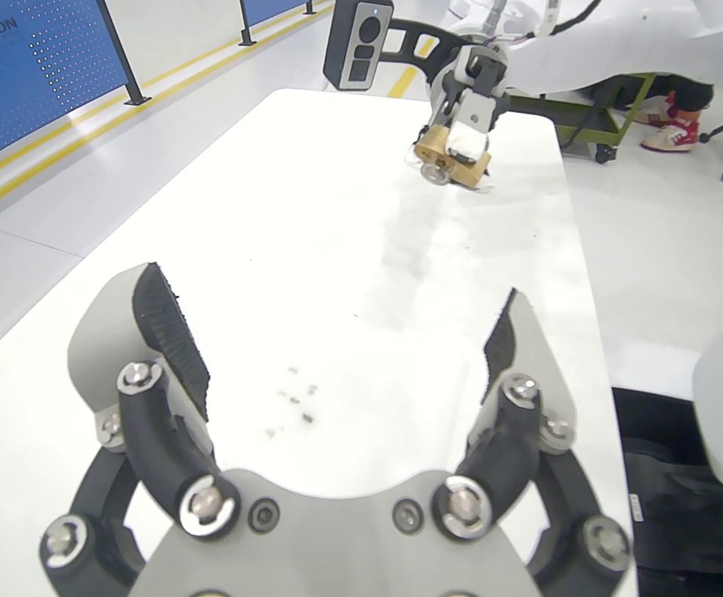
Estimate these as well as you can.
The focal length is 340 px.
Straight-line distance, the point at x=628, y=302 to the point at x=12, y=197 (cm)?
~262.9 centimetres
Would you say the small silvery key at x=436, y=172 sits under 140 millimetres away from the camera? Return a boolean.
false
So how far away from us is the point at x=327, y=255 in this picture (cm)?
~40.8 centimetres
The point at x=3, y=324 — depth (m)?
~1.031 metres
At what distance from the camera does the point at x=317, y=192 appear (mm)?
~489 millimetres
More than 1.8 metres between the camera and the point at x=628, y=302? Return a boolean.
false
